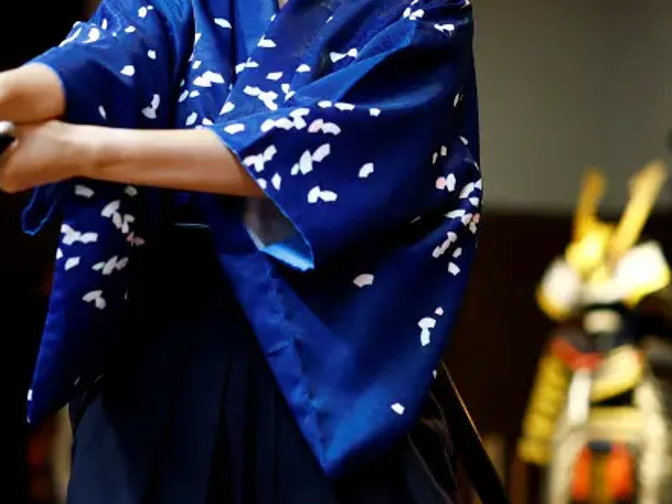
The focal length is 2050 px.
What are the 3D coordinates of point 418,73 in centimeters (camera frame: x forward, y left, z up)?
(166, -7, 14)

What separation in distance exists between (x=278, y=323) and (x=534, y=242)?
5.11m

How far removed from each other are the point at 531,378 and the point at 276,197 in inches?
204

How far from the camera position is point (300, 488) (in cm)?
163

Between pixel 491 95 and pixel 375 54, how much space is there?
16.6 ft

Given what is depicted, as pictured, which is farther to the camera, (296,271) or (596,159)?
(596,159)

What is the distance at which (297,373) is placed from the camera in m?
1.60

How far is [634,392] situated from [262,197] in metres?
3.90

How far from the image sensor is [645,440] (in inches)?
210

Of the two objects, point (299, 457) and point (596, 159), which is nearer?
point (299, 457)

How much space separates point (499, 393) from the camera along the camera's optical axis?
6592 millimetres

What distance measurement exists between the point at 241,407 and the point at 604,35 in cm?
542

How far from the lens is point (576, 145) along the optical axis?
6840 mm

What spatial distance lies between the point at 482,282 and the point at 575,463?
1248 millimetres

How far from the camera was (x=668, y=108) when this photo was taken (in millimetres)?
6802

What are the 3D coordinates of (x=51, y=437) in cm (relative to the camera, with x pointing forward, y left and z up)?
(566, 79, -52)

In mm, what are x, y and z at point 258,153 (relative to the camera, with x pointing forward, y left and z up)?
(1557, 59, 75)

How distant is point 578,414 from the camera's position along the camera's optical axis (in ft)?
17.9

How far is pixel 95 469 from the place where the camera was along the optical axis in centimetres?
166

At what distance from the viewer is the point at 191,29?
5.66 ft
